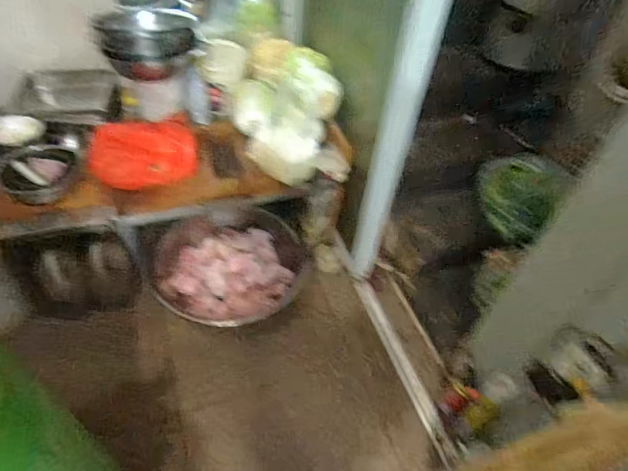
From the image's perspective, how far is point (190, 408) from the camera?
4.600 ft

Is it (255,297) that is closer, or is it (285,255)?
(255,297)

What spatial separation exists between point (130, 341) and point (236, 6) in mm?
1619

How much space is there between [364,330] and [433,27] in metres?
1.026

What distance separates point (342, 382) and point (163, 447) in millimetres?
604

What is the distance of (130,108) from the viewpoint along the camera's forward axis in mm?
1669

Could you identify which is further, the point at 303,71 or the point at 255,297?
the point at 255,297

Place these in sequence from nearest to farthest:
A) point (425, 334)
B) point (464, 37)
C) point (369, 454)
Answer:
1. point (369, 454)
2. point (464, 37)
3. point (425, 334)

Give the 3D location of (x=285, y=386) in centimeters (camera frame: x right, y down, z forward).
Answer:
(-9.7, 51.4, 147.0)

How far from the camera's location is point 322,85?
1.477 metres

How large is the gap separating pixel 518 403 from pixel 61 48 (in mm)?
1911

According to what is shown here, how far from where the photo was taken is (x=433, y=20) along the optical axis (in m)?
1.037

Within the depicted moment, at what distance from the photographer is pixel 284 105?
150.6 centimetres

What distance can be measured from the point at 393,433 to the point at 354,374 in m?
0.227

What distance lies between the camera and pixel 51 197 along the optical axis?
1.400 m

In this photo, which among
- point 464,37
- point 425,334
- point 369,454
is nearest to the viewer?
point 369,454

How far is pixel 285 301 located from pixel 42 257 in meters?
0.825

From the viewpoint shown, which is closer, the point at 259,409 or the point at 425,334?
the point at 259,409

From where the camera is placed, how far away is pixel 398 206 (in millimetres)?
1734

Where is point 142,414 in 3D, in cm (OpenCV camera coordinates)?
(-53.7, 55.9, 134.8)

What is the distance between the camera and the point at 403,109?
1235mm

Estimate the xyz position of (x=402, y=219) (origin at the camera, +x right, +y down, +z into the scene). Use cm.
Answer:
(35.5, -6.2, 173.6)

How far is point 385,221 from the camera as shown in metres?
1.558
